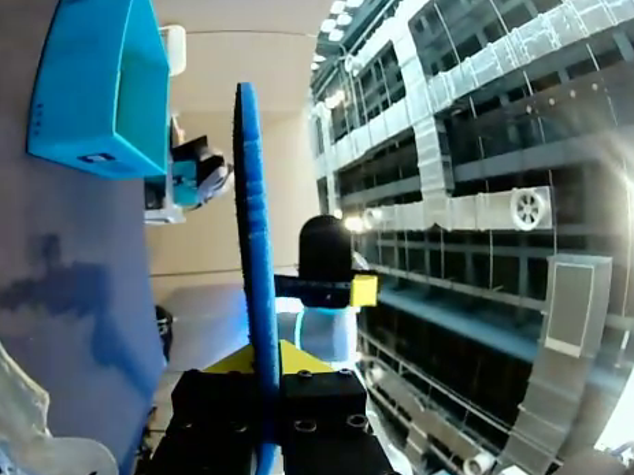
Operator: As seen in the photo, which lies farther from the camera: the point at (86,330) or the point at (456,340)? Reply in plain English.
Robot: The point at (456,340) is further away.
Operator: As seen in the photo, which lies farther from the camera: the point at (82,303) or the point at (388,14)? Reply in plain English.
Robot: The point at (388,14) is further away.
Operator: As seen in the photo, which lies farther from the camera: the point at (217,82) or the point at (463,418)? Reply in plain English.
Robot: The point at (463,418) is further away.
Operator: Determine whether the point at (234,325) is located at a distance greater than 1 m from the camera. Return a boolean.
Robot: true
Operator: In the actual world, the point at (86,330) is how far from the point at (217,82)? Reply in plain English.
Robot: 2.47 m
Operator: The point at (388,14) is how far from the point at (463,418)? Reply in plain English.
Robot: Roughly 7.46 m in a straight line.
